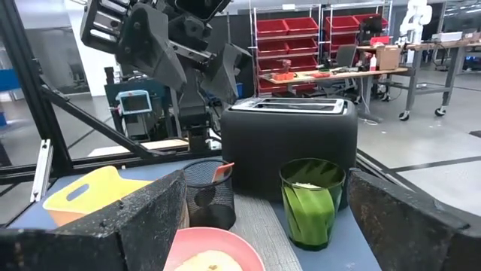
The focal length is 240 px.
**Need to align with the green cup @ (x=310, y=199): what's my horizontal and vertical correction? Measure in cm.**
right 7.8 cm and down 13.0 cm

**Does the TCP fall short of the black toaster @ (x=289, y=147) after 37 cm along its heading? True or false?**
false

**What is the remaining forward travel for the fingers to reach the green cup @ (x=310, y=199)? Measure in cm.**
16.9 cm

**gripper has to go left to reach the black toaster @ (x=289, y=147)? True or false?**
false

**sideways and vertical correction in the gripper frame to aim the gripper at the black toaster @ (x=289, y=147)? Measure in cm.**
right 6.6 cm and down 9.7 cm

